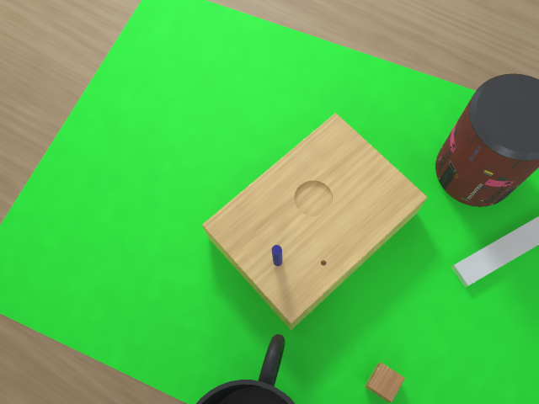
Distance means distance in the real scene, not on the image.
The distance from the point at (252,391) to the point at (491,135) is 27.5 centimetres.
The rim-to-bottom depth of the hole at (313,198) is 0.4 centimetres.
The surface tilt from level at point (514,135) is 0°.
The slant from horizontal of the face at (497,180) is 90°.
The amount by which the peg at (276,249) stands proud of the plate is 3.7 centimetres.
